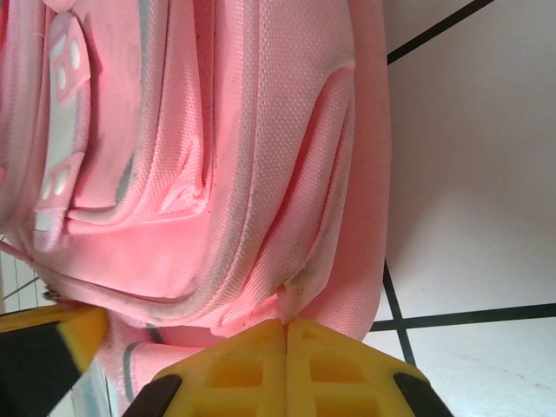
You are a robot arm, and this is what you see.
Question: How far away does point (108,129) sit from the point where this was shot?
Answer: 15.2 cm

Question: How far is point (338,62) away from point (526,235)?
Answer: 7.9 cm

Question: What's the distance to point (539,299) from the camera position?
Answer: 10.4 cm

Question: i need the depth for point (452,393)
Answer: 12.1 cm

